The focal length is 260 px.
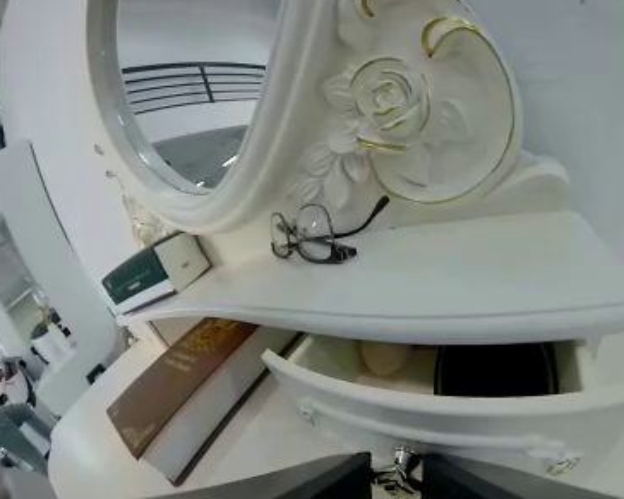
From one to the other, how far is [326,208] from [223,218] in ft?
0.510

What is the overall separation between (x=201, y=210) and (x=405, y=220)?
28.0 cm

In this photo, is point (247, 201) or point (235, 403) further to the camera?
point (247, 201)

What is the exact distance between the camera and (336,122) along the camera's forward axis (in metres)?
0.220

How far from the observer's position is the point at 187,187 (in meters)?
0.414

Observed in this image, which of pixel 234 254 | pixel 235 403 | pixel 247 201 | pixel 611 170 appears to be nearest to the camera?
pixel 611 170

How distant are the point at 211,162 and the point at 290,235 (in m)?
0.180

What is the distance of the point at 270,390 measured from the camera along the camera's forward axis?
23.9 centimetres

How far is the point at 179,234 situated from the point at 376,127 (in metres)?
0.341

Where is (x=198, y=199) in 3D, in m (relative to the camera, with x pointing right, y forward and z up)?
(-0.160, 0.386, 0.073)

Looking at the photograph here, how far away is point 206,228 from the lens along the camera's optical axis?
1.261 ft

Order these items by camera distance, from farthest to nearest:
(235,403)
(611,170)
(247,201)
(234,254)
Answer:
(234,254) → (247,201) → (235,403) → (611,170)

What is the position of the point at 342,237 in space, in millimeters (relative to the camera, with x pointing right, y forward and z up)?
(29, 263, 12)

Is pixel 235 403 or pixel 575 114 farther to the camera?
pixel 235 403

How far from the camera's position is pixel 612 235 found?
0.424ft

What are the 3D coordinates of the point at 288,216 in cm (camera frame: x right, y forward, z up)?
(-2.5, 30.0, 3.5)

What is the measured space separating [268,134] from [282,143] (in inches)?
0.68

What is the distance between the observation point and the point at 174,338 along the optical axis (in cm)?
44.0

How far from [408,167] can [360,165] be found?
43 millimetres

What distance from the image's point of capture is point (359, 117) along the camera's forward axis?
0.657ft

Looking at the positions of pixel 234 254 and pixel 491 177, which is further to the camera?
pixel 234 254

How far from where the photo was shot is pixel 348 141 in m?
0.218

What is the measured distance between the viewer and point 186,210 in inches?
15.49
